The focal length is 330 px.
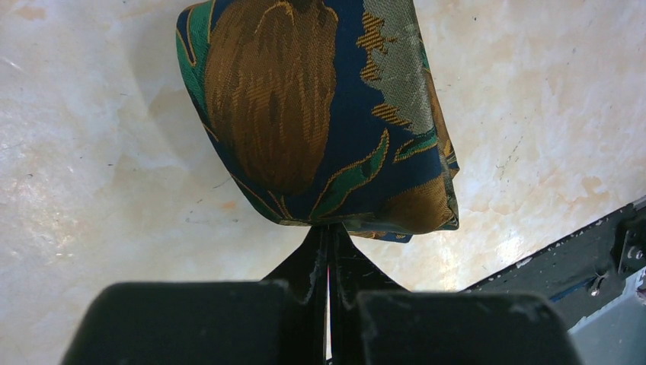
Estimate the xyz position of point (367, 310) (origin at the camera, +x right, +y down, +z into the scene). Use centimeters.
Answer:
(0.4, 1.4, 3.5)

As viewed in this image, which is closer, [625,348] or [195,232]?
[195,232]

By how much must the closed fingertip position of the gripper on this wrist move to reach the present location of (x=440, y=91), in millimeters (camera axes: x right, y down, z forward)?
(62, -70, 32)

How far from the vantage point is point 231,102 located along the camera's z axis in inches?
3.61

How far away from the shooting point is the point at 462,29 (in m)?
0.174

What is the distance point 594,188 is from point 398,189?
0.277m

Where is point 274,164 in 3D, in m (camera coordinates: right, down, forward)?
(-0.015, -0.005, 0.095)

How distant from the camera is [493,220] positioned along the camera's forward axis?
0.775 ft

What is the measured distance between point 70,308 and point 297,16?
0.499 feet

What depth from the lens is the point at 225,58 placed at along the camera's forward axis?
90 mm

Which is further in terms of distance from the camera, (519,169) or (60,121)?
(519,169)

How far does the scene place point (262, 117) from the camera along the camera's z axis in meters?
0.090

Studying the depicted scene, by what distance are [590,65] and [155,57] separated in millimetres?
270

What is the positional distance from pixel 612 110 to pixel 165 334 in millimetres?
331

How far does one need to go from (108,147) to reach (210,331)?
0.410 ft

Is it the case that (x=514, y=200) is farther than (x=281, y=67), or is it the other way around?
(x=514, y=200)

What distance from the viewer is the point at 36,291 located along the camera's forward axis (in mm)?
133

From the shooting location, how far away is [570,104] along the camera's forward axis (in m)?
0.230

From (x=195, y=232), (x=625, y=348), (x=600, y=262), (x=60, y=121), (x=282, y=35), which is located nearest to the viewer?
(x=282, y=35)

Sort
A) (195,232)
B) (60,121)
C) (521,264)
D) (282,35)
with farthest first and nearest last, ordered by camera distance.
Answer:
(521,264) > (195,232) > (60,121) > (282,35)

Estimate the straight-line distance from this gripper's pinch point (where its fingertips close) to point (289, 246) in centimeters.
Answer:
3.6

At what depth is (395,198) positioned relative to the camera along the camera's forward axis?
3.67 inches

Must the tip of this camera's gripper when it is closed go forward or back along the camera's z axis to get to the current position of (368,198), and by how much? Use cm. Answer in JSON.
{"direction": "back", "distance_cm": 5.5}

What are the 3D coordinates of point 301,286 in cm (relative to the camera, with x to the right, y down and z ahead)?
(-0.6, 2.4, 7.6)

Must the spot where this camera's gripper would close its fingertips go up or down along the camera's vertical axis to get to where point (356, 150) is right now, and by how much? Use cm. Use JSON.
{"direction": "up", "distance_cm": 2.8}

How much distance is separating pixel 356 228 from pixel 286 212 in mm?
25

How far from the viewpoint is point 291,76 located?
0.279ft
